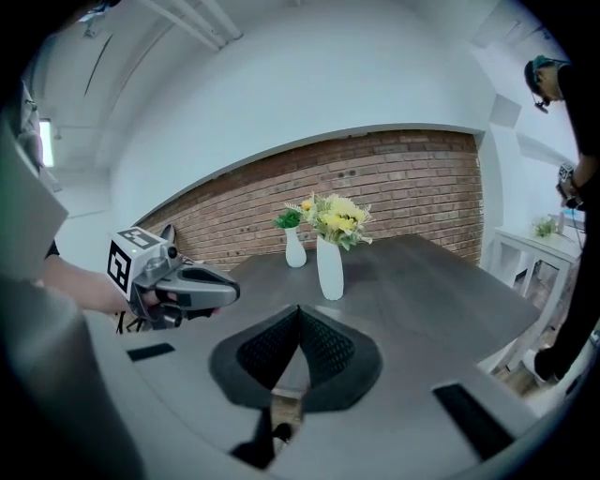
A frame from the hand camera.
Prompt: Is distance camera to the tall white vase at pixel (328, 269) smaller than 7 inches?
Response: Nope.

